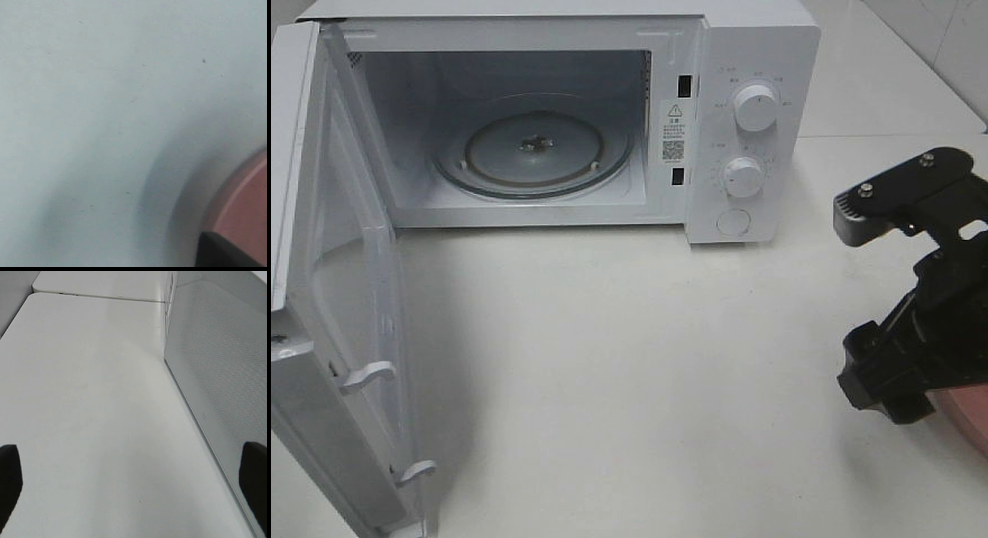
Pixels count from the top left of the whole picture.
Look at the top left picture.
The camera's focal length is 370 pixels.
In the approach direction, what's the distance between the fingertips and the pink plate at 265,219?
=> 0.104 m.
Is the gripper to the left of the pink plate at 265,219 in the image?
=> Yes.
